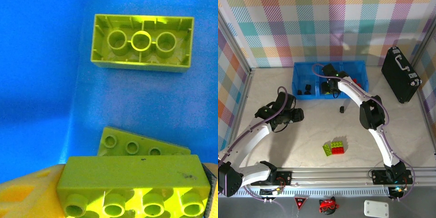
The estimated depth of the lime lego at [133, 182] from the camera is 7.5 cm.
